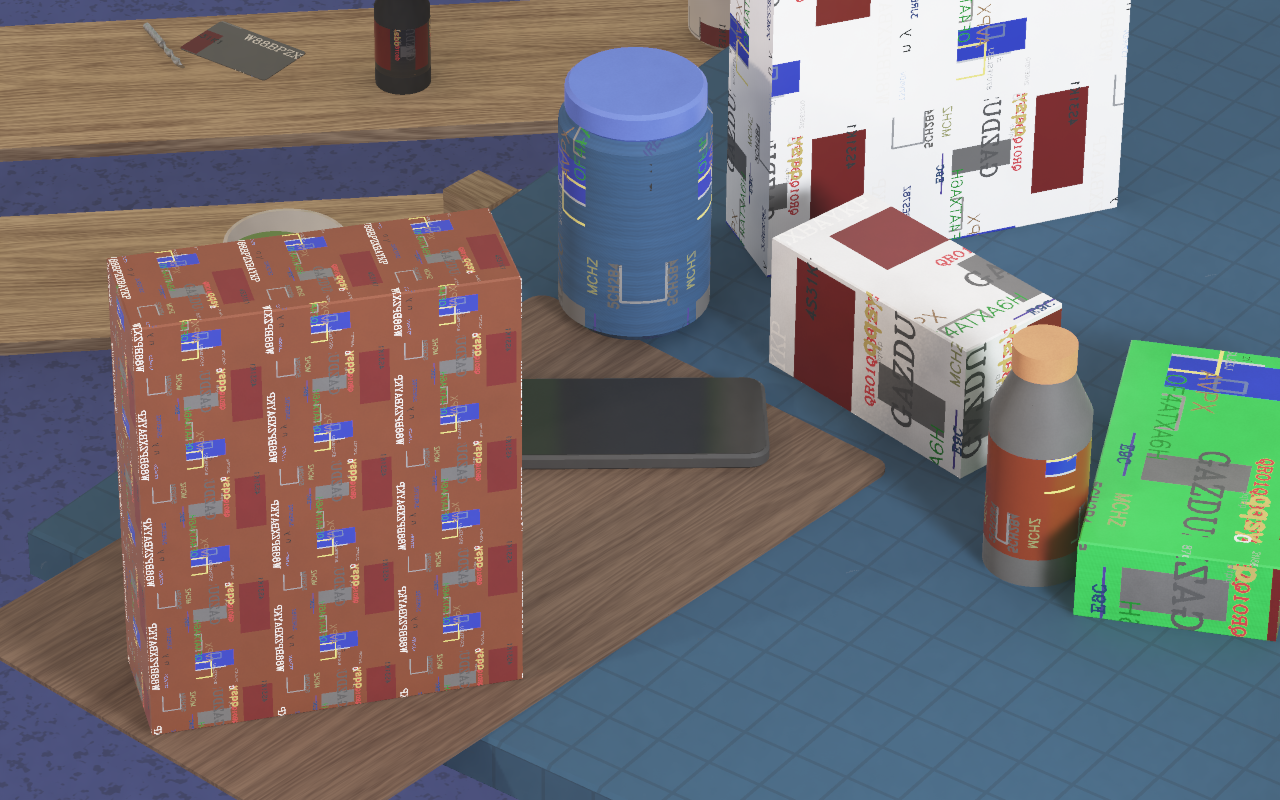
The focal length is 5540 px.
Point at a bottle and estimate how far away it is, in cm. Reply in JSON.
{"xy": [1037, 462], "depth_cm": 252.4}
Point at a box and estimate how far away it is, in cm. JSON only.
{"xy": [899, 326], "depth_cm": 262.6}
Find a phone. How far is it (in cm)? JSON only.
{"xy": [644, 423], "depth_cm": 265.4}
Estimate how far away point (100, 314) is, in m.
4.384
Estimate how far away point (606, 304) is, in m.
2.714
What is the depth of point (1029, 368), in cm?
250.9
